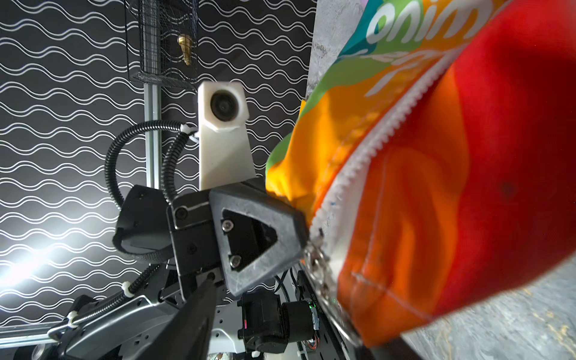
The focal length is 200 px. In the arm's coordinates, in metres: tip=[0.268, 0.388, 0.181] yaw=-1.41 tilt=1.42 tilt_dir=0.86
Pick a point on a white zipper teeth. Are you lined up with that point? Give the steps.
White zipper teeth: pixel (373, 140)
Going straight down, the gripper lands at: (275, 290)
Offset right in the image ≈ 0.054 m
Offset up in the image ≈ 0.047 m
Image right, in the arm's axes = (cos(yaw), sin(yaw)) = (cos(-1.41), sin(-1.41)) = (0.160, -0.987)
Image up, in the arm's axes = (-sin(yaw), cos(yaw)) = (0.987, 0.160)
Move = offset right × image right + offset up × image up = 0.054 × (0.160, -0.987) + 0.047 × (0.987, 0.160) = (0.055, -0.046) m
Target = tip + move = (0.268, 0.388) + (0.055, -0.046) = (0.323, 0.342) m
Distance to move = √(0.055² + (-0.046)²) = 0.072 m
Lined up (within 0.02 m)? 0.072 ≥ 0.02, so no
